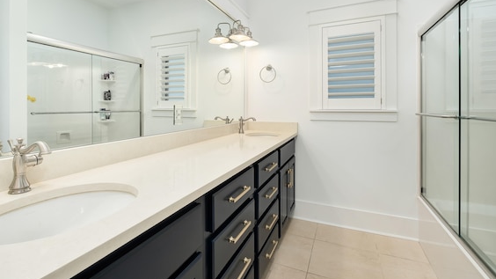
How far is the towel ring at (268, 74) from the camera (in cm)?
269.3
